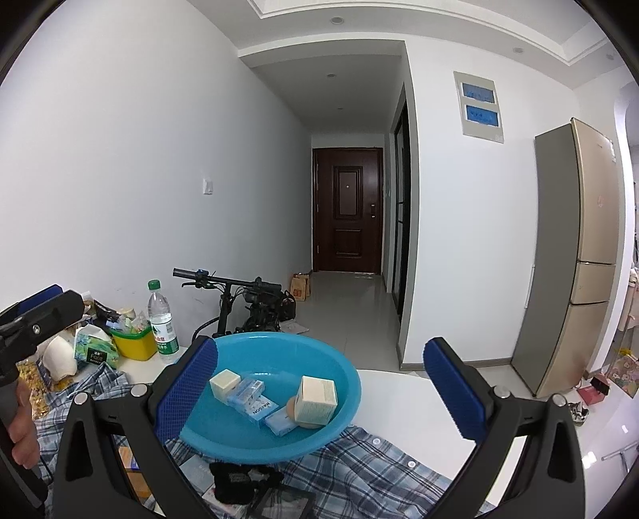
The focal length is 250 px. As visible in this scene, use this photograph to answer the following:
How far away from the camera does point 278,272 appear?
2.719 metres

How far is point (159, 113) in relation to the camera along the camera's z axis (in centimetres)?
81.8

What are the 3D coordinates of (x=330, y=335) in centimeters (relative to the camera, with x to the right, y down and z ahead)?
(11.5, 62.9, 220.7)

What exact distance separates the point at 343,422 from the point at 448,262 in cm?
140.6

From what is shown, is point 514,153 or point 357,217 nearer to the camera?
point 514,153

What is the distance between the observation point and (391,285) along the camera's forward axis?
3.331 m

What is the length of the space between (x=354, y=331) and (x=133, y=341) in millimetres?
2003

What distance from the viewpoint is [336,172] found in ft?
13.132

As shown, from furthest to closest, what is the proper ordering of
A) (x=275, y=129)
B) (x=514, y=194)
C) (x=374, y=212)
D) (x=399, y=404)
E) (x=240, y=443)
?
(x=374, y=212), (x=275, y=129), (x=514, y=194), (x=399, y=404), (x=240, y=443)

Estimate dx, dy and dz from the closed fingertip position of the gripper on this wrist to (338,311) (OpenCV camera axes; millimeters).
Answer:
(223, 462, 2582)

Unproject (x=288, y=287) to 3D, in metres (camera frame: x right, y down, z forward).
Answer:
(-0.378, 0.253, 3.101)

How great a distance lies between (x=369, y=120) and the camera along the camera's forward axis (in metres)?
3.080

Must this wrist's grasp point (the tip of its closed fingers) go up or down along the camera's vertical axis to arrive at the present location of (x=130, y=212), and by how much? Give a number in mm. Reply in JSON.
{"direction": "up", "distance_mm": 268}

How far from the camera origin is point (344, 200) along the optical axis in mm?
4078

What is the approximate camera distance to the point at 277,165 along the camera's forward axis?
8.164 feet

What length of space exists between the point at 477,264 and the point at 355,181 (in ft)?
9.833

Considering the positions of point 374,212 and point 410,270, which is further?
point 374,212

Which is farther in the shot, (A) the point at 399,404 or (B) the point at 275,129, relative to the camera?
(B) the point at 275,129

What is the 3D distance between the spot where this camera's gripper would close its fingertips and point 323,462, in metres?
0.313

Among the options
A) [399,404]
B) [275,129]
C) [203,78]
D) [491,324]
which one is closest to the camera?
[399,404]

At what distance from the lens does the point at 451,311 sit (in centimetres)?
148.3

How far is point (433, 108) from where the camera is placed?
120.3 centimetres

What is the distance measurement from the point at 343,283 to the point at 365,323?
1.330m

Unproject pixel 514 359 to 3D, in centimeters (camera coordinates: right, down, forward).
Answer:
(155.9, 72.8, 138.0)

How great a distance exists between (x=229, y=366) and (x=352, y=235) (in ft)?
12.645

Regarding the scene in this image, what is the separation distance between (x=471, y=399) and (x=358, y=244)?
165.50 inches

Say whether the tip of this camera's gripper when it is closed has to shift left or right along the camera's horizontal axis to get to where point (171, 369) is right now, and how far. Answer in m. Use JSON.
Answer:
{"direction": "left", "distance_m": 0.057}
